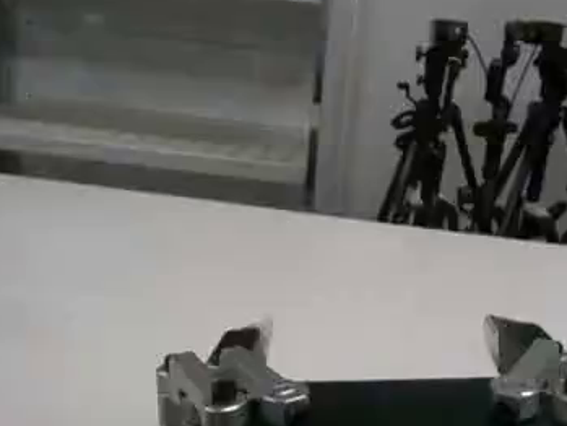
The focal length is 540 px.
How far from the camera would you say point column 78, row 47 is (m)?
1.539 m

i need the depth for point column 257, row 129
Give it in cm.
143.7 cm

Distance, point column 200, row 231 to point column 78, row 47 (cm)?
113.5 cm

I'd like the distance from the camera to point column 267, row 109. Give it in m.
1.481 m

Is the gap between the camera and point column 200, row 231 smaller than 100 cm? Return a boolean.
true

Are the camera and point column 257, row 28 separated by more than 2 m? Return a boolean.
false

